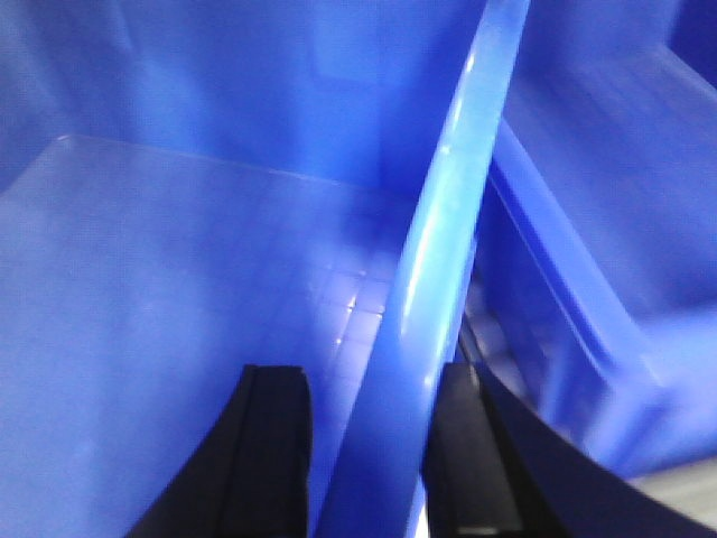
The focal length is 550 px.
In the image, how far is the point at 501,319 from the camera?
368 millimetres

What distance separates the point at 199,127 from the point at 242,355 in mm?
167

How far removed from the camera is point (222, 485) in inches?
2.99

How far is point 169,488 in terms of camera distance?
7.6 centimetres

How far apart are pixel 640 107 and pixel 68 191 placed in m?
0.512

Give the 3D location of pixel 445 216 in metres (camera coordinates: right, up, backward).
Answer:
(0.025, 0.010, -0.159)

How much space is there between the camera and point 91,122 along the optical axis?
1.348ft

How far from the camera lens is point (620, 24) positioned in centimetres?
57.8

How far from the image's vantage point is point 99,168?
0.402 m

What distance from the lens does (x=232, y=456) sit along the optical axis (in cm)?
8.3

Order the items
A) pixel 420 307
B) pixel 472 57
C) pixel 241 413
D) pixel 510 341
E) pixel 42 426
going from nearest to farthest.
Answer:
pixel 241 413 < pixel 420 307 < pixel 472 57 < pixel 42 426 < pixel 510 341

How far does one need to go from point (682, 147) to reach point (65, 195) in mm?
514

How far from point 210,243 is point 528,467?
0.310m

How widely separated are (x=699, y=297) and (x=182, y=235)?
36.6cm

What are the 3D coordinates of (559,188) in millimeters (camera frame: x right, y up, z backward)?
(175, 53, -479)

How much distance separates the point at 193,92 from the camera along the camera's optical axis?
35.6 cm

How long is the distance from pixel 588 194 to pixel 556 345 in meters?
0.240

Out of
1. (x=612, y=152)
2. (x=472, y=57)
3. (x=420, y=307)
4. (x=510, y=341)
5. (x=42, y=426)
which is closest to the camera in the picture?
(x=420, y=307)

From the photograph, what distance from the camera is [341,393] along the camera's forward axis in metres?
0.300

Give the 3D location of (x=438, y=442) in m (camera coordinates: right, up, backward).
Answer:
(0.014, -0.033, -0.095)

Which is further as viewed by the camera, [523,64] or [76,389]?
[523,64]

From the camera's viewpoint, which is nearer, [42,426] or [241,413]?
[241,413]
